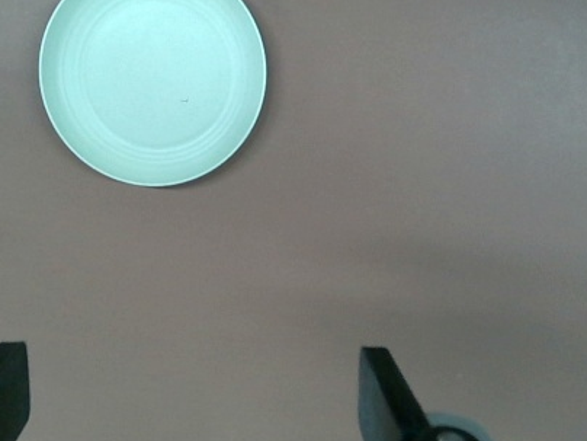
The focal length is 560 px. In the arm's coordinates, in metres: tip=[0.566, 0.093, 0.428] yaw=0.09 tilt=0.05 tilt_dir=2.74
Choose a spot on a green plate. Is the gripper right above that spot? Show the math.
Green plate: pixel (153, 53)
Spot straight below the gripper: (238, 171)
Error right in the image ≈ -0.084 m
Error up in the image ≈ 0.124 m
Image right, in the arm's axes = (cos(yaw), sin(yaw)) = (cos(0.09), sin(0.09)) = (0.996, 0.090)
Image up, in the arm's axes = (-sin(yaw), cos(yaw)) = (-0.090, 0.996)
Move = error right * image right + error up * image up = -0.084 * (0.996, 0.090) + 0.124 * (-0.090, 0.996) = (-0.095, 0.116) m
New position = tip + move = (0.566, 0.093) + (-0.095, 0.116) = (0.471, 0.209) m
Distance to move = sqrt((-0.095)^2 + 0.116^2) = 0.150 m
Lined up (within 0.02 m)? 0.150 >= 0.02, so no
